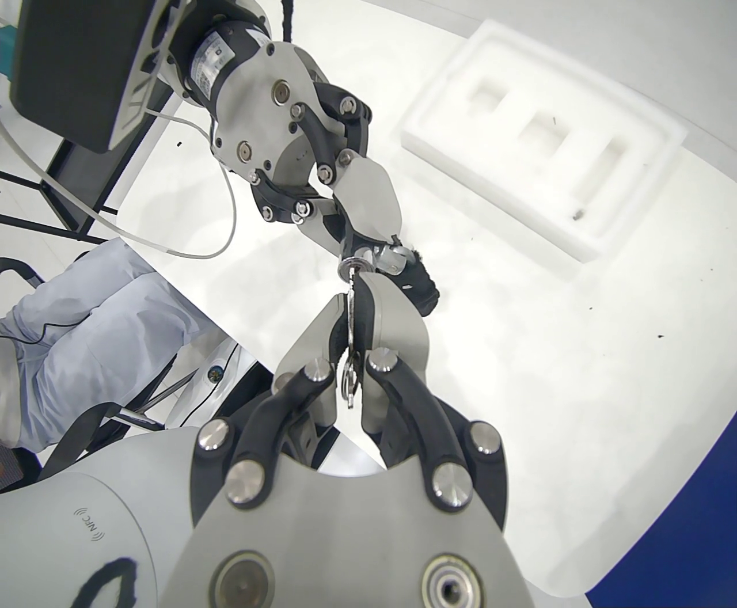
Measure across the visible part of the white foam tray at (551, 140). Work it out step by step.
Actual span ≈ 20.6 cm
Edge pixels: (497, 205), (586, 67)
Span in pixels = √((586 - 497)² + (205 - 67)²) = 164 px
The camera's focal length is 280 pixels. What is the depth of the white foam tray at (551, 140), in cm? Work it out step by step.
Depth = focal length × actual span / span in pixels = 280 × 20.6 / 164 = 35.2 cm
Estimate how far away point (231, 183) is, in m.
0.469
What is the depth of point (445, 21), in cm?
101.3
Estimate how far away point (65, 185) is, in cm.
82.7
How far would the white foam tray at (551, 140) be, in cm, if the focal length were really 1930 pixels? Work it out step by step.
Depth = focal length × actual span / span in pixels = 1930 × 20.6 / 164 = 242.4 cm
